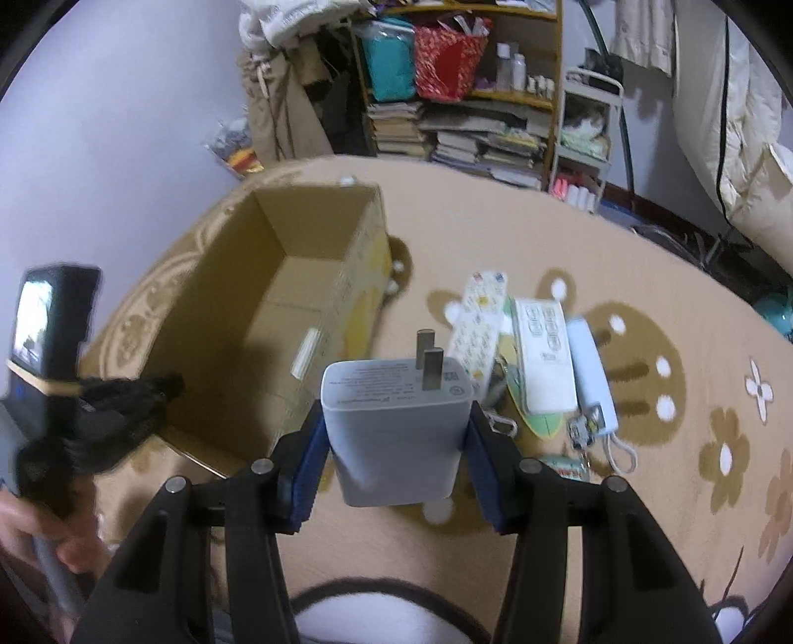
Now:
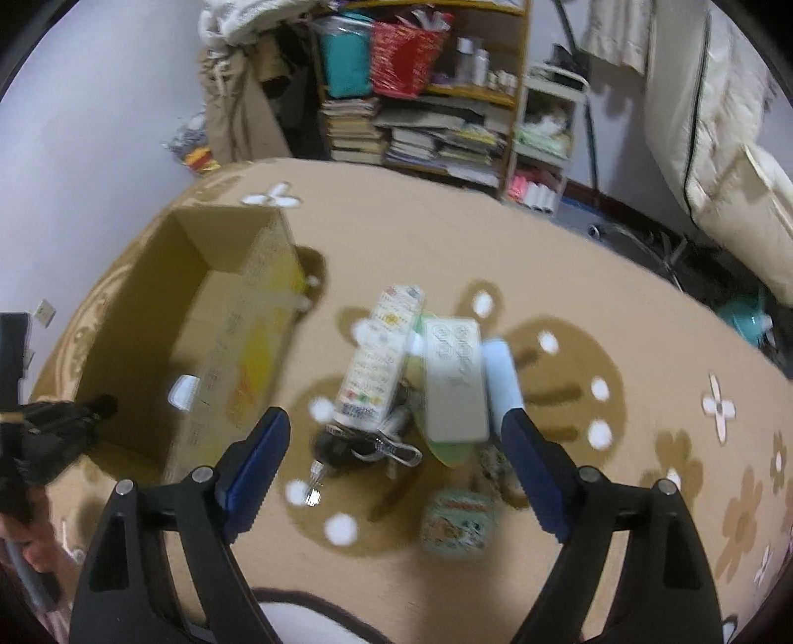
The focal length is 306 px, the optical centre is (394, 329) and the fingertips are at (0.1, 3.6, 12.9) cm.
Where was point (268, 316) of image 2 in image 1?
[367, 292]
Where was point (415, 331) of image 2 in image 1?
[503, 312]
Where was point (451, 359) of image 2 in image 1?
[542, 336]
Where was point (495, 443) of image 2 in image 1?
[584, 414]
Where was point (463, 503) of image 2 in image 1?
[560, 470]
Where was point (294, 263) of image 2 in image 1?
[386, 244]
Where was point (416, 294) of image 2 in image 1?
[502, 279]
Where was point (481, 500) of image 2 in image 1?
[577, 467]
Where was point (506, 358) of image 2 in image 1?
[587, 336]
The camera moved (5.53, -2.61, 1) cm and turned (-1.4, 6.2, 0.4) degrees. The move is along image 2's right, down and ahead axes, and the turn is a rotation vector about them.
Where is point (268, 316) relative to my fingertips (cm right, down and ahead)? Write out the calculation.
Same point in image 1: (367, 292)
Lens distortion: too large to triangulate
Depth ≈ 24.2 cm
Right of the camera ≈ -10.6 cm
Down from the camera ≈ -1.1 cm
From the fingertips = (right, down, depth) - fingertips = (-10.6, -1.1, 24.2) - (0.1, 3.6, 12.9) = (-10.7, -4.7, 11.3) cm
Between the fingers? no
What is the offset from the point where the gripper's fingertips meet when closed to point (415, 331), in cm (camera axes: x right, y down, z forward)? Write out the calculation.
Same point in image 1: (503, 312)
Lens distortion: too large to triangulate
Depth ≈ 28.1 cm
Right of the camera = (x - centre x) * depth / focal length = (415 - 394) * 28.1 / 306 = 1.9 cm
Down from the camera = (y - centre y) * depth / focal length = (331 - 329) * 28.1 / 306 = 0.2 cm
From the fingertips = (right, down, depth) - fingertips = (1.9, 0.2, 28.1) - (0.1, 3.6, 12.9) = (1.8, -3.4, 15.2) cm
Between the fingers? no
